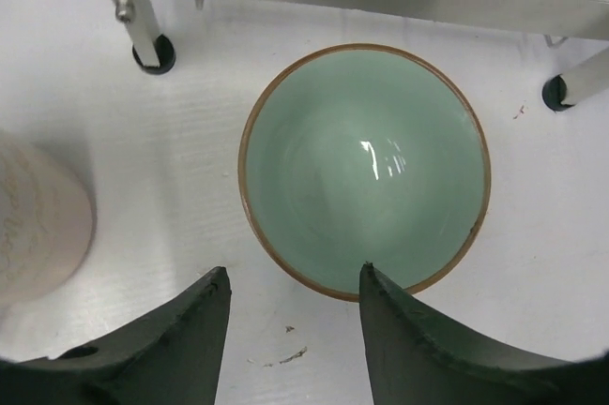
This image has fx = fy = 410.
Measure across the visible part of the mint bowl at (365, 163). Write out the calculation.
Physical span ≈ 12.0 cm
Edges: (240, 184), (489, 157)
Span in the image = sqrt((489 - 240)^2 + (184 - 157)^2) = 250 px
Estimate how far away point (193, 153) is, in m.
0.24
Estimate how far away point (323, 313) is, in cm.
24.3
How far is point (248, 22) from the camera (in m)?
0.25
